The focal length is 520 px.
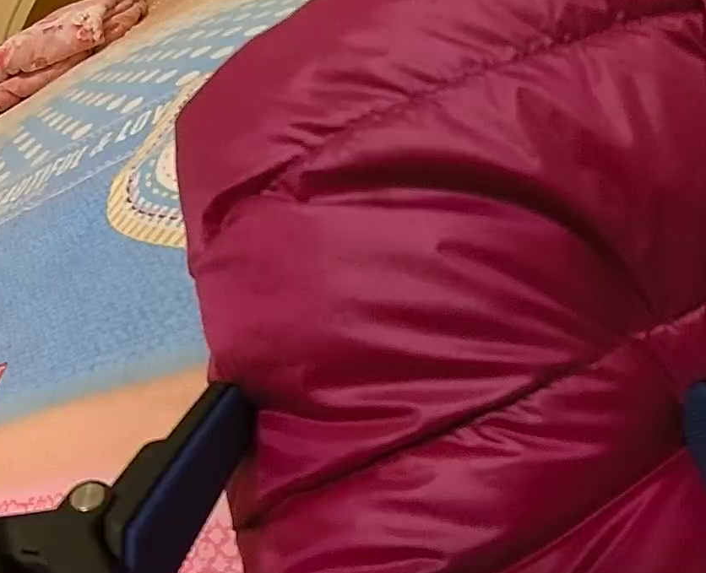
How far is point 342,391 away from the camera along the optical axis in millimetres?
103

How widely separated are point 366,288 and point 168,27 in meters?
1.00

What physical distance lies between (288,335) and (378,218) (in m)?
0.03

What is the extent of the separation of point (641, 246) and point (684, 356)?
0.03 metres

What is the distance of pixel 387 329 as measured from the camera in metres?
0.10

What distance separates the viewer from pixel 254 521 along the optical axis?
0.357 feet

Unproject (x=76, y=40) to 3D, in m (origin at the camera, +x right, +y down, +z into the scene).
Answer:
(-0.652, -0.513, 0.951)

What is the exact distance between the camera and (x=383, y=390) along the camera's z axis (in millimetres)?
100

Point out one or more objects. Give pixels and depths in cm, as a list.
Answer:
- folded pink floral blanket (45,58): 94.5 cm

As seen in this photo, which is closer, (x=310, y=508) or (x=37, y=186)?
(x=310, y=508)

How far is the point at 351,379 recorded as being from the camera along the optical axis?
102 mm

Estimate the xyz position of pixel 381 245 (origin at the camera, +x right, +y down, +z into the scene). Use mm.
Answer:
(5, -8, 101)

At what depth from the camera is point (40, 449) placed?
0.21 meters

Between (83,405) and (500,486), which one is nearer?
(500,486)

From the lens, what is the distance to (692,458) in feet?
0.30

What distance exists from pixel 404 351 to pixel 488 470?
2.8 cm

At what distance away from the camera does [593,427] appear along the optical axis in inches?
3.62

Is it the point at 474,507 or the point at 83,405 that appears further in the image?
the point at 83,405
